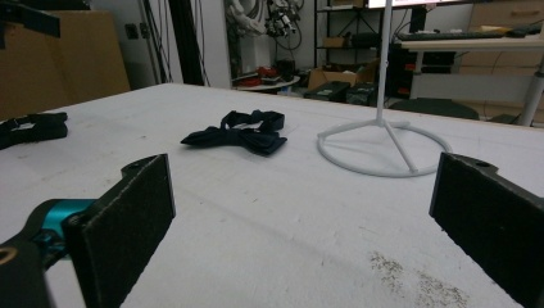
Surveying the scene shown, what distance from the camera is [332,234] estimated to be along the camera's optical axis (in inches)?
7.47

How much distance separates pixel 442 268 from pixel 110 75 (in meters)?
2.142

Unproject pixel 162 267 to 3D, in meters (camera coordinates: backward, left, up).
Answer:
(-0.172, 0.068, -0.071)

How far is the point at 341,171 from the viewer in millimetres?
264

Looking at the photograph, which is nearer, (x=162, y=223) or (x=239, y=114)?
(x=162, y=223)

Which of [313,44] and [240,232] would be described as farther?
[313,44]

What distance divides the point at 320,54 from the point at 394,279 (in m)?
3.487

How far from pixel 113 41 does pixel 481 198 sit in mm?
2212

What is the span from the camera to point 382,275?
0.158m

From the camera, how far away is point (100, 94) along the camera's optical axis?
1.823 meters

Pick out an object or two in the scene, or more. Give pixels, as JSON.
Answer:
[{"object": "bow tie", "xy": [236, 136]}]

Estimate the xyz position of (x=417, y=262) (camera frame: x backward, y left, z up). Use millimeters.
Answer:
(-164, -86, -65)

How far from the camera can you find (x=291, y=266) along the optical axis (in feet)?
0.549

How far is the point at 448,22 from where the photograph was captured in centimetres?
211.7

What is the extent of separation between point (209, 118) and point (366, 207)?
0.951 feet

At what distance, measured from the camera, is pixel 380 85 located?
27.6 cm

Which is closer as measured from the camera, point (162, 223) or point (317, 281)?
point (162, 223)

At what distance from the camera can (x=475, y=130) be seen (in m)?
0.330
